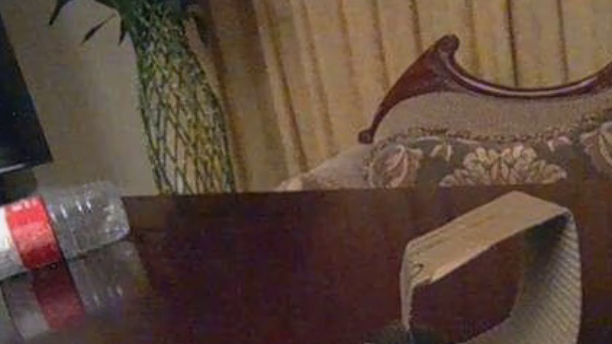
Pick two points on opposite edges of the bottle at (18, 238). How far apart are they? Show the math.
Physical size ≈ 6.2 cm
Opposite edges: (8, 206), (28, 269)
Apparent size = √((28 − 8)² + (269 − 206)²) = 66 px
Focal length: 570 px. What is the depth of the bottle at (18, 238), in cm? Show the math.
Depth = focal length × physical size ÷ apparent size = 570 × 6.2 ÷ 66 = 53.5 cm
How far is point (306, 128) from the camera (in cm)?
265.3
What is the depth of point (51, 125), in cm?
251.0
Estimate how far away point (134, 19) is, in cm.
195.2
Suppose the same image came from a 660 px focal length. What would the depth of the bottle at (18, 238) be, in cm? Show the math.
Depth = focal length × physical size ÷ apparent size = 660 × 6.2 ÷ 66 = 62.0 cm
